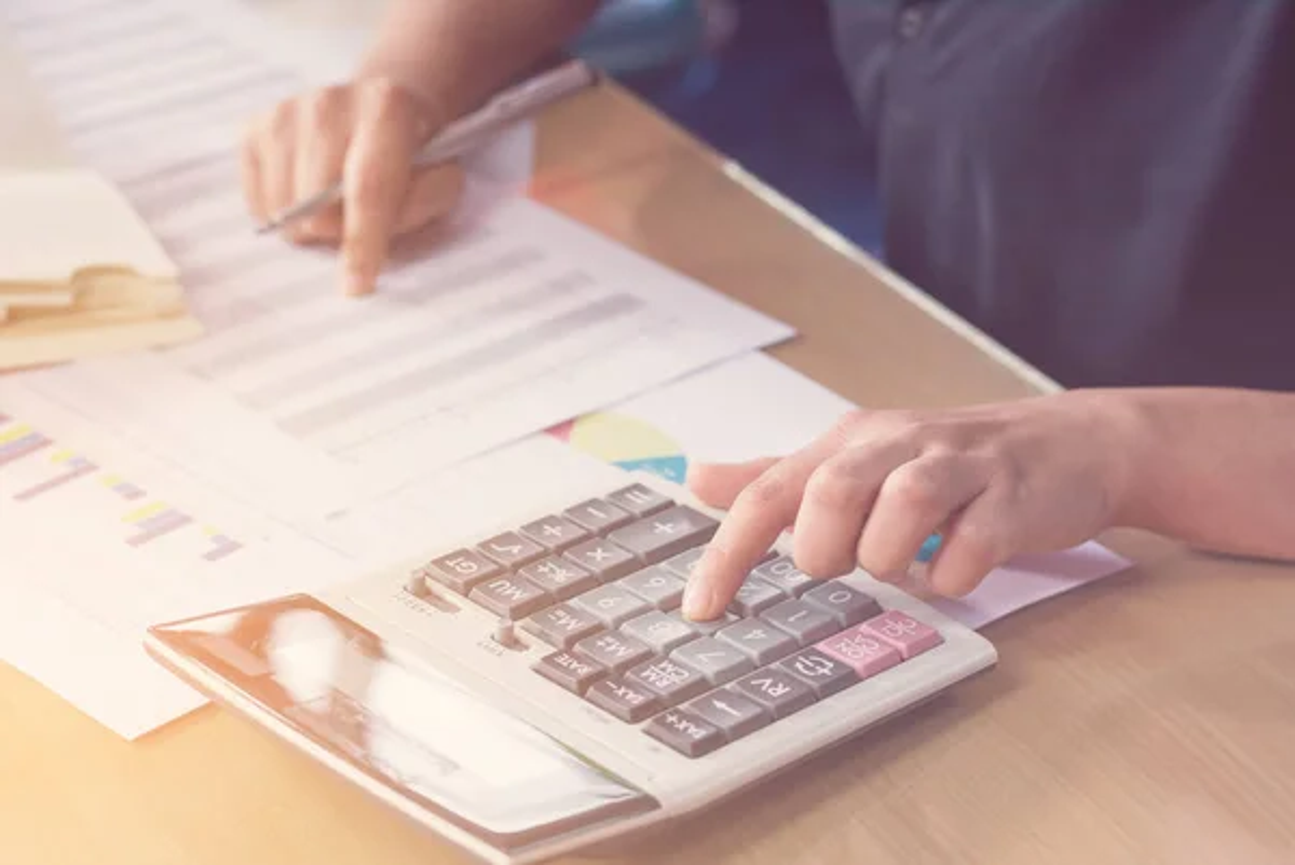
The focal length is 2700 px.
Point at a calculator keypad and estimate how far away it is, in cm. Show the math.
Pixel: (646, 630)
Edges: (426, 566), (939, 643)
Size in pixels = sqrt((939 - 426)**2 + (643 - 566)**2) = 519 px
Real size ~ 13.5 cm
Distance = focal length * real size / size in pixels = 2700 * 13.5 / 519 = 70.2 cm
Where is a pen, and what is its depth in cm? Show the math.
Pixel: (469, 130)
Edges: (262, 234), (590, 70)
Size in pixels = sqrt((590 - 262)**2 + (234 - 70)**2) = 367 px
Real size ~ 14.2 cm
Distance = focal length * real size / size in pixels = 2700 * 14.2 / 367 = 104.5 cm
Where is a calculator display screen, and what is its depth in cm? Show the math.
Pixel: (402, 721)
Edges: (156, 630), (648, 807)
Size in pixels = sqrt((648 - 156)**2 + (807 - 630)**2) = 523 px
Real size ~ 12.8 cm
Distance = focal length * real size / size in pixels = 2700 * 12.8 / 523 = 66.1 cm
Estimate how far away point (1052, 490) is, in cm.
74.9
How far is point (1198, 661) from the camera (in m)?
0.730
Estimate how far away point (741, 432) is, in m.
0.828
